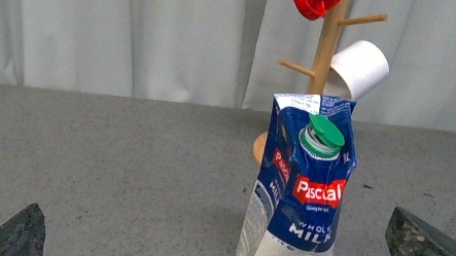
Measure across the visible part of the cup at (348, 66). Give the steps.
Real size ≈ 6.1 cm
Edges: (337, 53), (367, 90)
Size in the image = √((367 - 337)² + (90 - 53)²) = 48 px
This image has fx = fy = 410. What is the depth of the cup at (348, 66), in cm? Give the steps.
Depth = focal length · real size / size in the image = 410 · 6.1 / 48 = 52.1 cm
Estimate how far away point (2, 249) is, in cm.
8.0
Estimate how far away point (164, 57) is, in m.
0.696
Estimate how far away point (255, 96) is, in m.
0.705
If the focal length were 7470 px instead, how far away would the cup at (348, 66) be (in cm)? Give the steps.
Depth = focal length · real size / size in the image = 7470 · 6.1 / 48 = 949.3 cm
